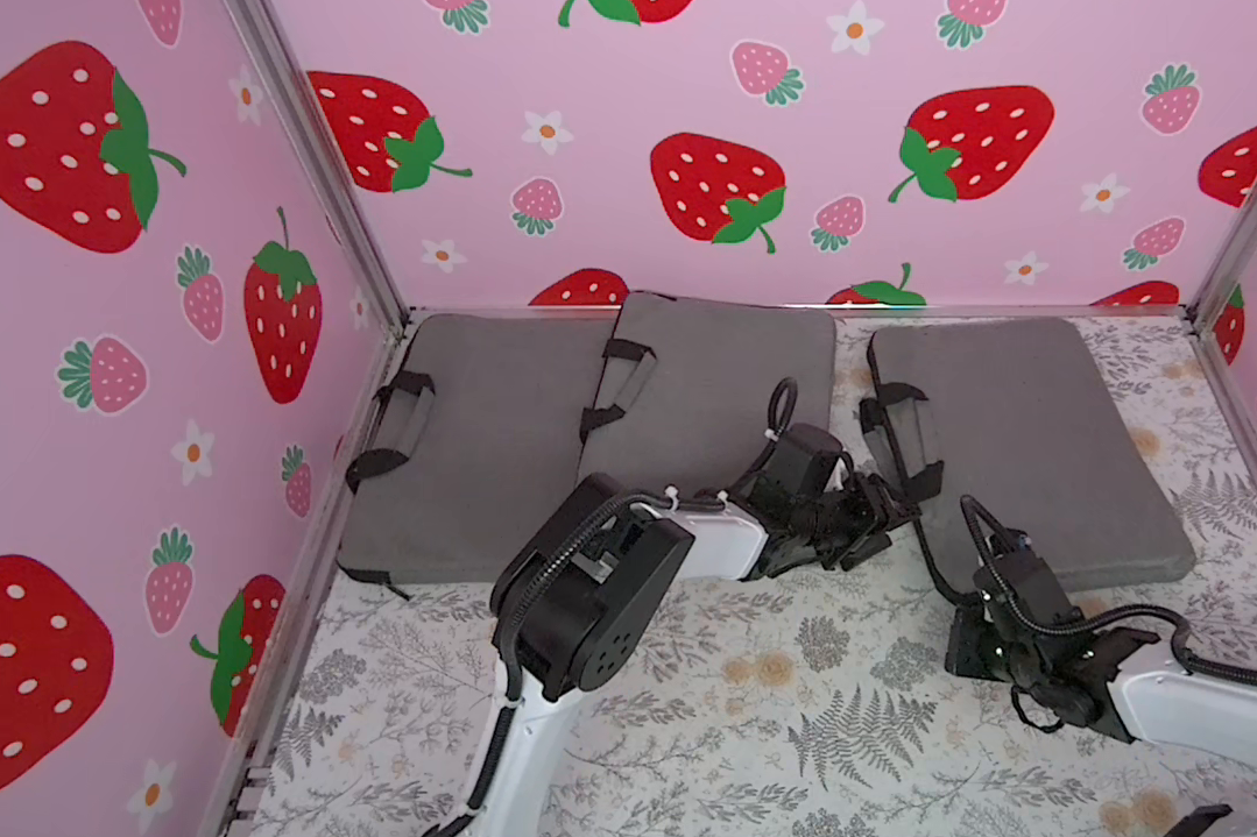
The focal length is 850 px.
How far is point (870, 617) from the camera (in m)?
0.940
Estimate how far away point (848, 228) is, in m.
1.175
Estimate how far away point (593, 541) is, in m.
0.634
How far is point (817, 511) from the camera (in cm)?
87.7
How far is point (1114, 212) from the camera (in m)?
1.151
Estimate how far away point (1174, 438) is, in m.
1.102
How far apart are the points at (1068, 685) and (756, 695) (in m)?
0.342
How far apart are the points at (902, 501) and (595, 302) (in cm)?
56.2
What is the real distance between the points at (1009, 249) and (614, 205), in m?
0.553
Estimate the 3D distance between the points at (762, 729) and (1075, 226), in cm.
77.8
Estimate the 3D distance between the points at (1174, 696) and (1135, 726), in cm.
5.4
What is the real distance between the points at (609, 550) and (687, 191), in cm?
61.7
